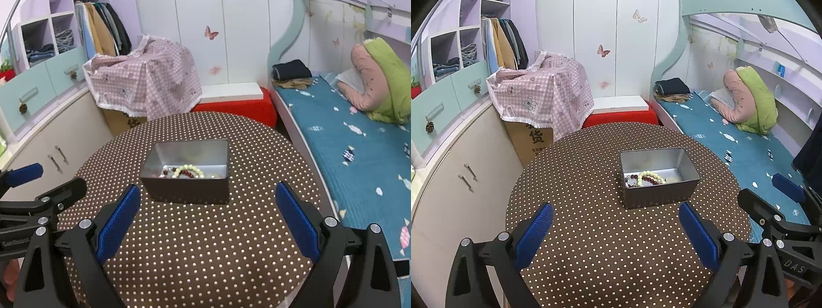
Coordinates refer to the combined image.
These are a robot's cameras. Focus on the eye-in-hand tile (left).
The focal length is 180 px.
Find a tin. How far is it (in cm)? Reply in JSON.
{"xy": [185, 190], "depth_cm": 27.7}
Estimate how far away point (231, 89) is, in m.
1.526
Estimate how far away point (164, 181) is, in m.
0.269
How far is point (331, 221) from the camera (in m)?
0.064
